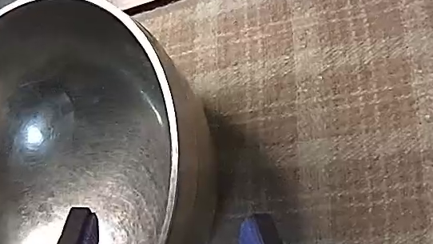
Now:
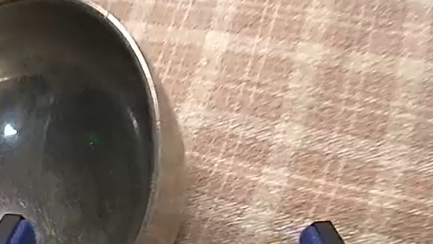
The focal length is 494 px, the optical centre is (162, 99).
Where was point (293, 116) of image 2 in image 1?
hidden
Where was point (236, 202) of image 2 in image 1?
out of view
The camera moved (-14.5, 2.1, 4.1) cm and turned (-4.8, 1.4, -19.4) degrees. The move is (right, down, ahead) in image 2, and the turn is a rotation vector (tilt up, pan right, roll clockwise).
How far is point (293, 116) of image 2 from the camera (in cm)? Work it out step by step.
Match in image 1: hidden, so can't triangulate
Depth by eye ≈ 21.0 cm
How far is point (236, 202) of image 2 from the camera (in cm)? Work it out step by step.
Match in image 1: out of view, so can't triangulate
Depth by eye ≈ 20.6 cm
